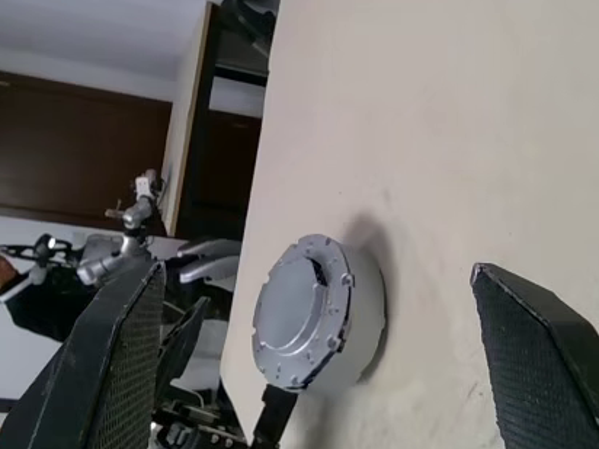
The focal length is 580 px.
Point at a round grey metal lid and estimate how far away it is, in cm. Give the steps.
Location: (301, 307)
Opposite edges: (287, 389), (317, 236)
Apparent size = √((317 - 287)² + (389 - 236)²) = 156 px
Physical size ≈ 8.9 cm
Depth = focal length · physical size / apparent size = 580 · 8.9 / 156 = 33.1 cm
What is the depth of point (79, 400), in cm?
6.8
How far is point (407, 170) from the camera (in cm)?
30.5
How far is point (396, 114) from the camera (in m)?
0.33
